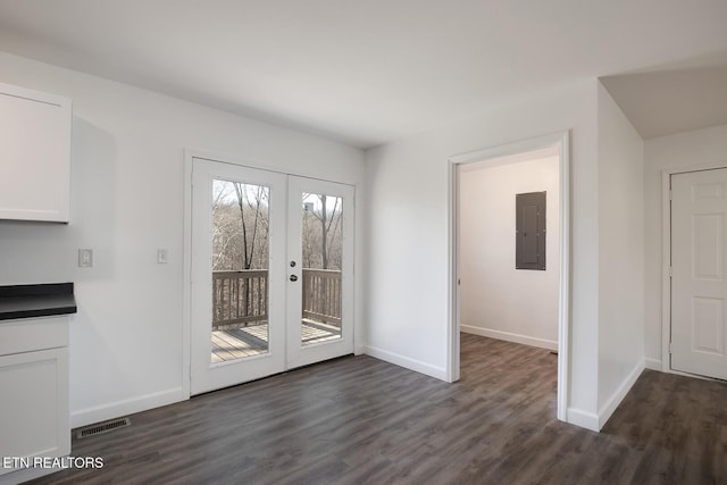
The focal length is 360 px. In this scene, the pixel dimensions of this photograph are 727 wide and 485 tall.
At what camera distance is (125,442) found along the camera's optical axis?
2309 mm

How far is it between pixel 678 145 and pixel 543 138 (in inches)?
81.9

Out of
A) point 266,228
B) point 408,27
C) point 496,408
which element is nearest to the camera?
point 408,27

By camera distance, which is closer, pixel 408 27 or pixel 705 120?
pixel 408 27

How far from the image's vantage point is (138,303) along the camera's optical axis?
2.73 m

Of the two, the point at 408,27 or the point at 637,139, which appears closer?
the point at 408,27

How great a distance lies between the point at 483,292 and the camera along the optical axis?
5262 mm

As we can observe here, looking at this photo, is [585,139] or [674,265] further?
[674,265]

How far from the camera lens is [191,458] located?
2150 mm

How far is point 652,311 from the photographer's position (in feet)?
12.8

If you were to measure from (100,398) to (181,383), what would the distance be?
0.54 m

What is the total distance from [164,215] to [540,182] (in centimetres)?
437

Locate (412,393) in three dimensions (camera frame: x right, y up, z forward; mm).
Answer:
(433, -1323, 3143)

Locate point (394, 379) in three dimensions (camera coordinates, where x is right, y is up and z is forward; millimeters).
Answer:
(301, -1325, 3459)

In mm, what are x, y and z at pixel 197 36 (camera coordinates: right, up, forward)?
(-958, 1184, 2066)

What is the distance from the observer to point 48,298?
7.48 ft

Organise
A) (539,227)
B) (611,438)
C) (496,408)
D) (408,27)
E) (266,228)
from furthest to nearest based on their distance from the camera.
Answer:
1. (539,227)
2. (266,228)
3. (496,408)
4. (611,438)
5. (408,27)

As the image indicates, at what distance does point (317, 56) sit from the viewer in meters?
2.27

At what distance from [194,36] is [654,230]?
15.1ft

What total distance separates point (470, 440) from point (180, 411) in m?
2.14

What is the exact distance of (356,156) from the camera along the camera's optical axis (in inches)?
168

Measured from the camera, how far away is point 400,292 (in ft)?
12.9

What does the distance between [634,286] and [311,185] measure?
3383 mm
